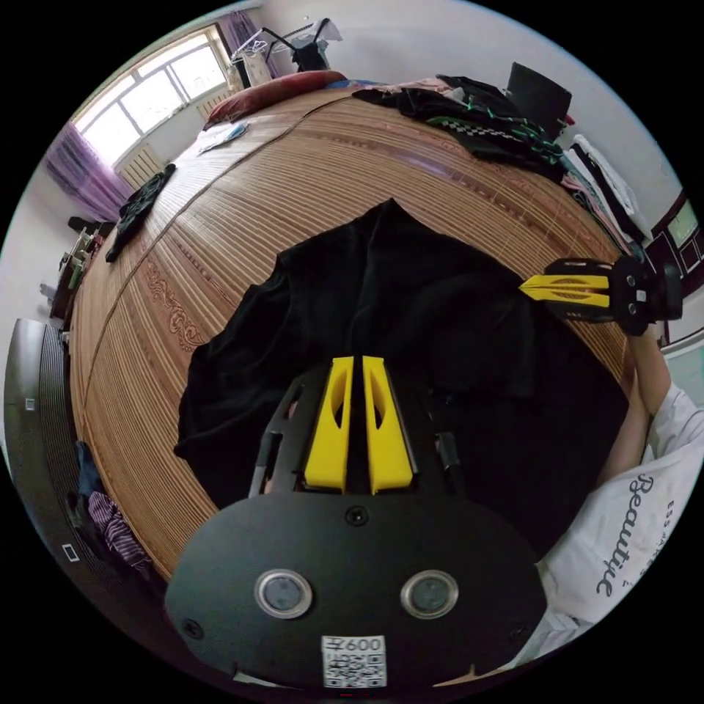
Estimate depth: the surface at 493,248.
27.4 cm
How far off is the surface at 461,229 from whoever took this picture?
28.5 cm
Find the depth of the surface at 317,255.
28.5 cm
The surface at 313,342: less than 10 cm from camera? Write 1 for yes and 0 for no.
0
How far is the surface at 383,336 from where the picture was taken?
25.3 cm
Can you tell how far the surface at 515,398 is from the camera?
22.2 cm
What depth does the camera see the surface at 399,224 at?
27.2 cm
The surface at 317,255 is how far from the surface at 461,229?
24.8 cm
